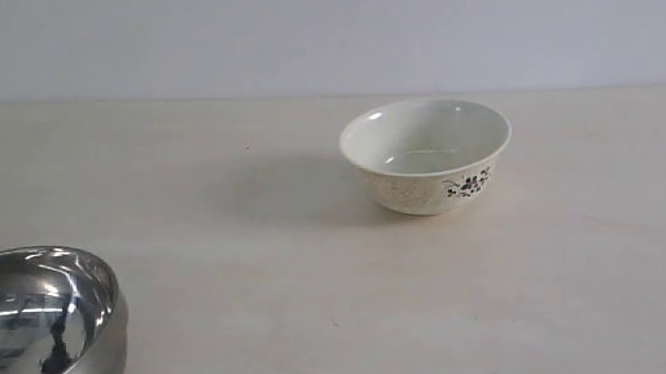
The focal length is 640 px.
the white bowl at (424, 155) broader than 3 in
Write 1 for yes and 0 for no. 1
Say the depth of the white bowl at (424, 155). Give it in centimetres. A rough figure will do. Roughly 52 cm.
